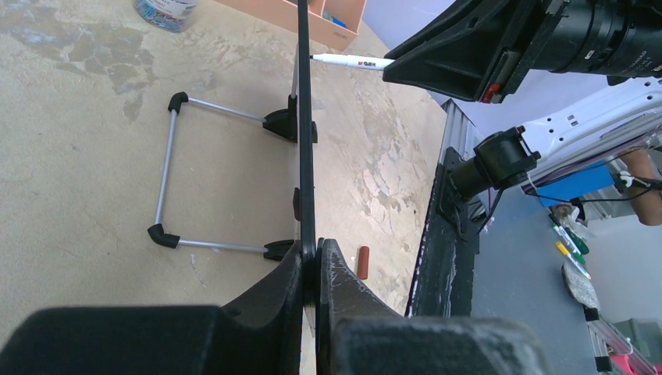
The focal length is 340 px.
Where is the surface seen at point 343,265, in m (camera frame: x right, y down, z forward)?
(0.002, 0.025, 0.112)

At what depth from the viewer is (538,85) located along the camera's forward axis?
74.4cm

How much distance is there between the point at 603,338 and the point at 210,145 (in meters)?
0.928

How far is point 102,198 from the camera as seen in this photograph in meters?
0.262

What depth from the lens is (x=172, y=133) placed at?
322 millimetres

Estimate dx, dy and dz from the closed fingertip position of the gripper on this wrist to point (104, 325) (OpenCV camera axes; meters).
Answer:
(-0.015, -0.012, -0.115)

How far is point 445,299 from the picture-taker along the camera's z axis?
0.465 m

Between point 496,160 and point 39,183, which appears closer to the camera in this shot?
point 39,183

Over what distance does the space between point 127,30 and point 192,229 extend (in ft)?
0.730

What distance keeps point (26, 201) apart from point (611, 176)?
3.150 feet

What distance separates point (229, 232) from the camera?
0.316 meters

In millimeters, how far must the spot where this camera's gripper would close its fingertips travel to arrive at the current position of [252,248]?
189

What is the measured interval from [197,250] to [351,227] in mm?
191

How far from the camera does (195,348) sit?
3.2cm

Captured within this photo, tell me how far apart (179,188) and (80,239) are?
85 mm

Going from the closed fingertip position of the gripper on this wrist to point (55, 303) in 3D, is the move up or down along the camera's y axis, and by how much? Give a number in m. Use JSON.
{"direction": "down", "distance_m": 0.049}

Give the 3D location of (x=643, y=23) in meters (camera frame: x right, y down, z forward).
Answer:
(0.211, -0.114, 0.228)

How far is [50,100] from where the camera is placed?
26.8cm

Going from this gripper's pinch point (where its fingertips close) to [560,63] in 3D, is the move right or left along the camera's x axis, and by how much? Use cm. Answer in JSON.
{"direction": "right", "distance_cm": 17.5}

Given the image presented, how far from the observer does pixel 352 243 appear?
41.1cm

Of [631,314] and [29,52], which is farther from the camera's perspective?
[631,314]

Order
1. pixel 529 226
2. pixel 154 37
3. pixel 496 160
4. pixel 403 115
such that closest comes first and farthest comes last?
pixel 154 37 < pixel 496 160 < pixel 403 115 < pixel 529 226

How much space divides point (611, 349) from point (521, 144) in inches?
23.34

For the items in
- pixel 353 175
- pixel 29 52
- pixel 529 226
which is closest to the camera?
pixel 29 52

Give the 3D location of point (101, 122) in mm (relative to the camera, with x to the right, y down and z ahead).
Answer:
(-202, -59, 285)

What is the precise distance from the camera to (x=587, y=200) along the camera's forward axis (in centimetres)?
84.3

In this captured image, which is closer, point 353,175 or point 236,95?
point 236,95
